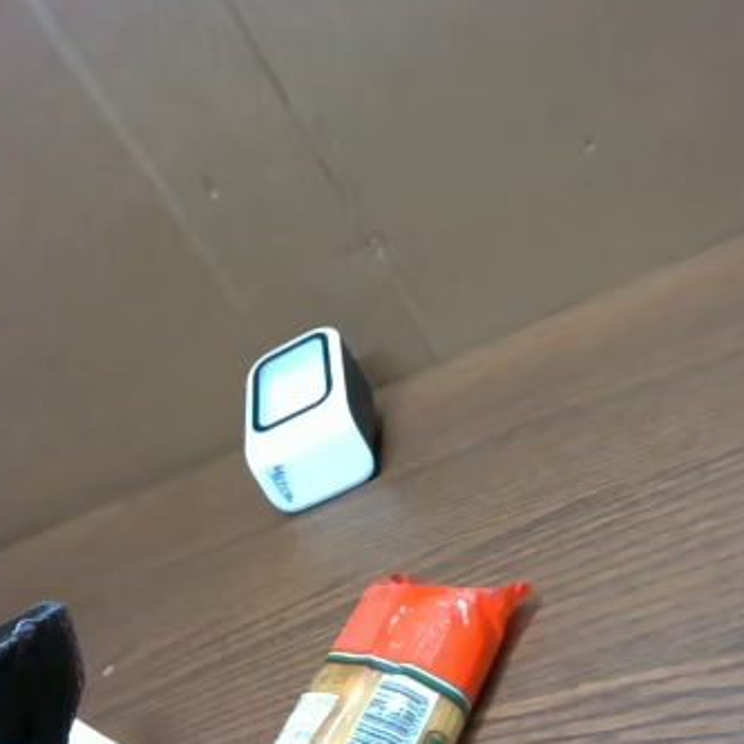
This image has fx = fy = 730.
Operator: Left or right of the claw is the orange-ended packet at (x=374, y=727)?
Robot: Left.
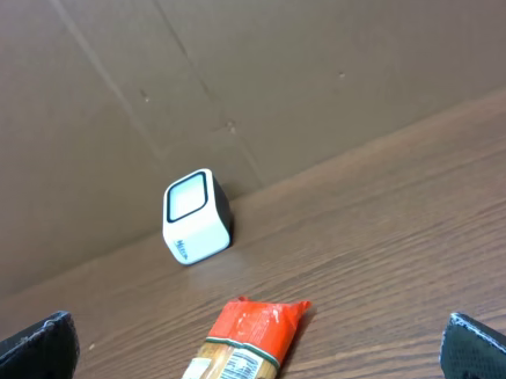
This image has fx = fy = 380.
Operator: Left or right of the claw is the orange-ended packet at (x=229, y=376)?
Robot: Left.
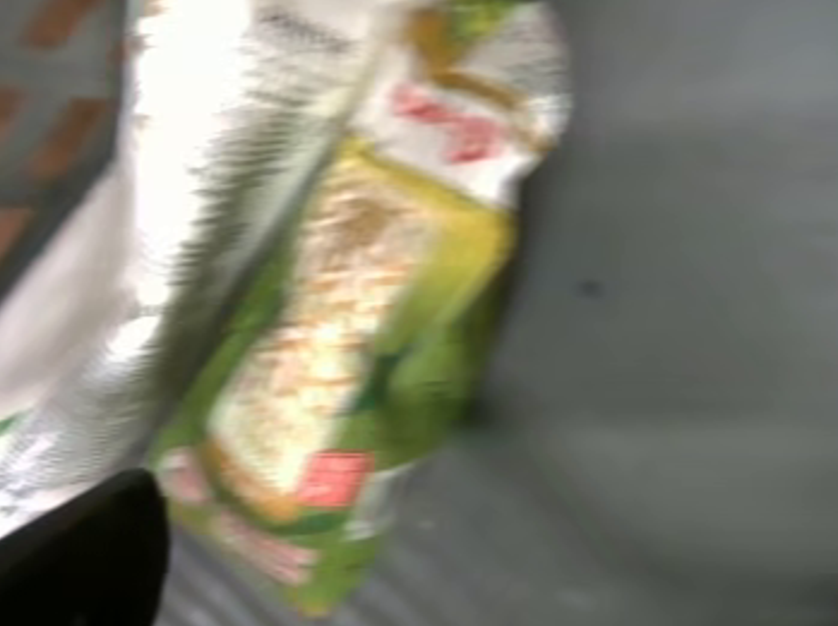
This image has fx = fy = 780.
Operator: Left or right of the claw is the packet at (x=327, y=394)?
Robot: Left.
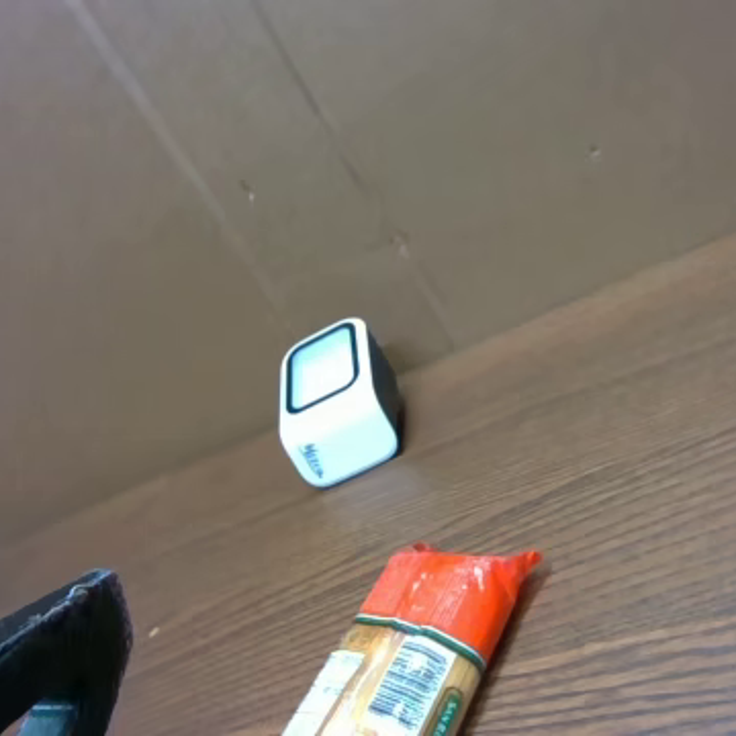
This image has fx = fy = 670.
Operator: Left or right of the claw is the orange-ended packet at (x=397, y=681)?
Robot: Left.
